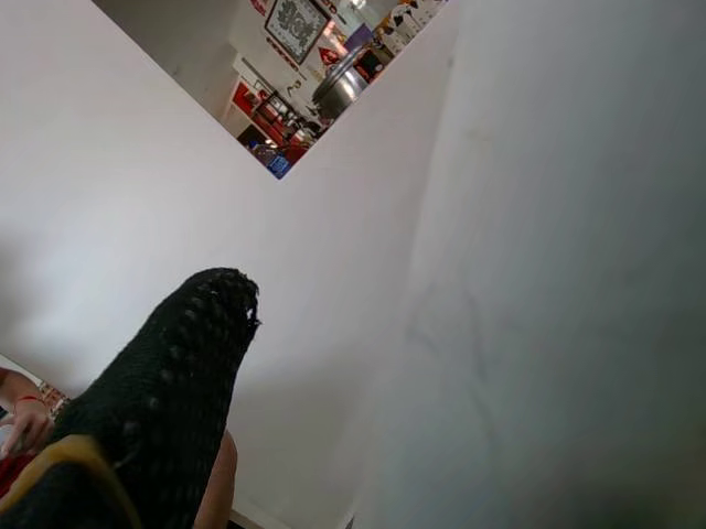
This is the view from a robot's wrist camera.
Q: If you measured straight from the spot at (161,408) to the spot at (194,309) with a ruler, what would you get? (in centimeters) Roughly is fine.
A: 2
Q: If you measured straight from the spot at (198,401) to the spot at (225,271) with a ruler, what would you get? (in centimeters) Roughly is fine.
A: 3
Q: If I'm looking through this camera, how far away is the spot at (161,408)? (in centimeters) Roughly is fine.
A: 6
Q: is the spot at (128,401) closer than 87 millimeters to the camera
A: yes
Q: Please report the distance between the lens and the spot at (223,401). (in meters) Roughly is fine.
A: 0.08
